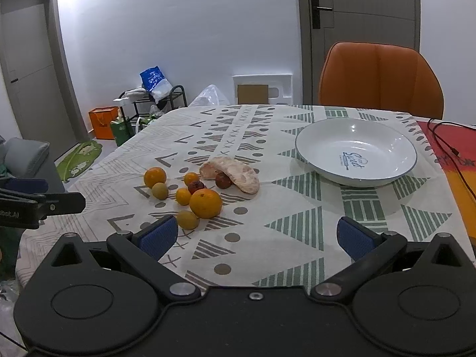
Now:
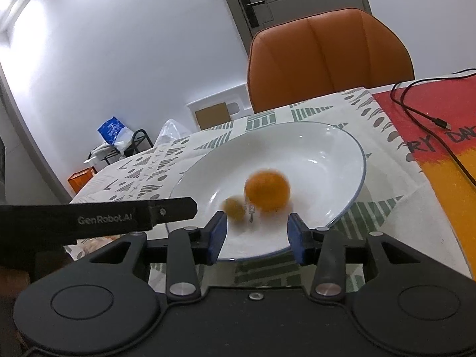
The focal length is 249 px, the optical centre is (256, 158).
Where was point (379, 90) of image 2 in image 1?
[420, 119]
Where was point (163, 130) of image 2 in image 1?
[204, 92]
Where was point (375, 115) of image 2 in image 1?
[418, 134]
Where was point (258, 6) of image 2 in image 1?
[325, 11]
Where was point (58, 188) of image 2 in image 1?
[76, 118]
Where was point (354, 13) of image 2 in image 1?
[412, 54]
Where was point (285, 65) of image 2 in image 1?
[351, 76]
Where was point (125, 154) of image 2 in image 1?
[159, 103]
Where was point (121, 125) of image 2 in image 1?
[162, 76]
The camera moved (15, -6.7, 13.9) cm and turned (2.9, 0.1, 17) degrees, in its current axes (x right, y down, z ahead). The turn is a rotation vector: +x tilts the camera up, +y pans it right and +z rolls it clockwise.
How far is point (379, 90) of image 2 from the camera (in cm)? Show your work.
Same point in image 1: (420, 119)
Lens distortion: too large to triangulate
Depth ≈ 41.6 cm
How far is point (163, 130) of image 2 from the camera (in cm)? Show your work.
Same point in image 1: (204, 92)
Lens distortion: too large to triangulate
Depth ≈ 167.2 cm
